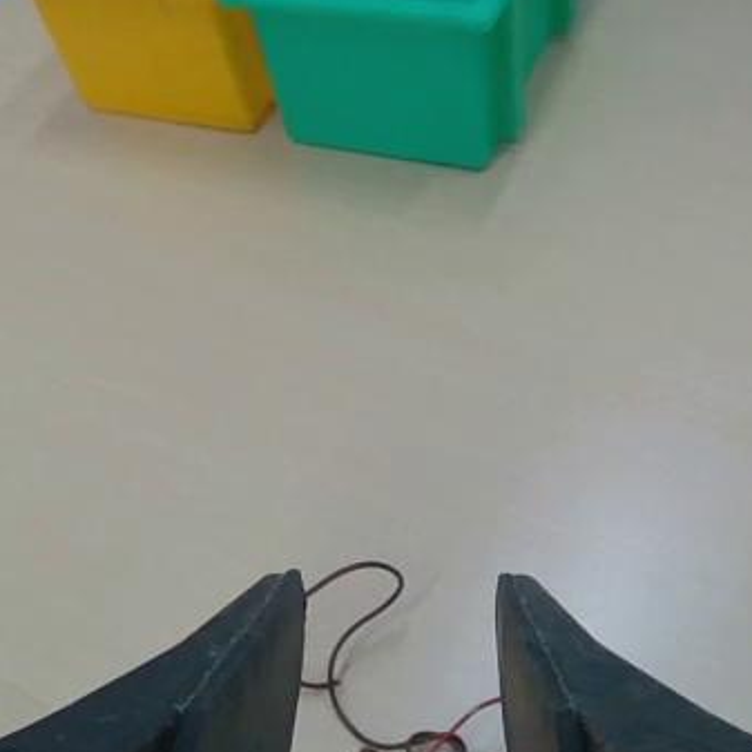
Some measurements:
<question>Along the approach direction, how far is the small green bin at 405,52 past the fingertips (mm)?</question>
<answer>Approx. 283 mm</answer>
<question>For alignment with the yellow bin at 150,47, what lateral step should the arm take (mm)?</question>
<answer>Left 123 mm</answer>
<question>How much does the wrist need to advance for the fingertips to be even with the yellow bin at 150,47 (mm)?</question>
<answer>Approx. 329 mm</answer>
